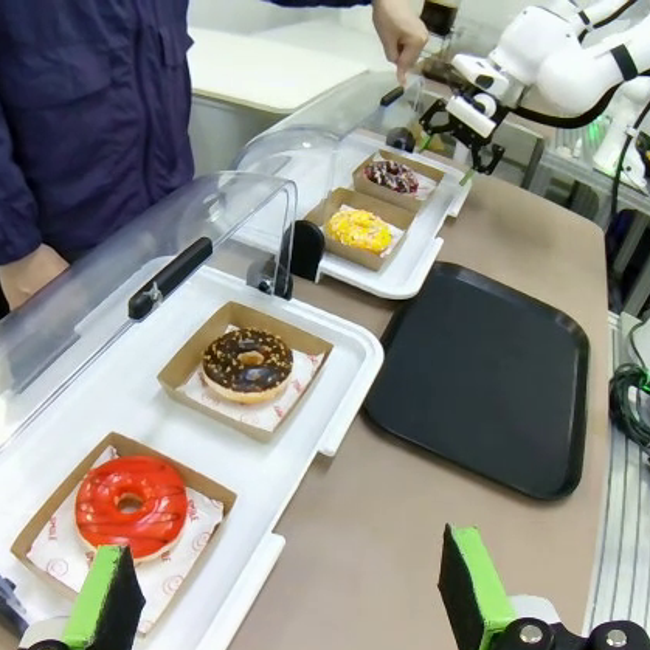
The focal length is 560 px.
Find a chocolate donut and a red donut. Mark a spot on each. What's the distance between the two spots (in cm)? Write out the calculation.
Chocolate donut: at (248, 363), depth ≈ 57.1 cm
Red donut: at (131, 503), depth ≈ 45.0 cm
Gap in the image plane ≈ 15.3 cm
Depth gap = 57.1 − 45.0 = 12.1 cm
Distance = √(gap in the image plane² + depth gap²) = √(15.3² + 12.1²) = 19.5 cm
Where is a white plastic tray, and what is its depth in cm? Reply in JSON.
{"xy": [118, 396], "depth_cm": 55.0}
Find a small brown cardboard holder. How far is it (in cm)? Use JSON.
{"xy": [235, 314], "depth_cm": 62.5}
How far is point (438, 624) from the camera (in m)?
0.427
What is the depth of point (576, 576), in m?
0.461
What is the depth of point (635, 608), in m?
0.582
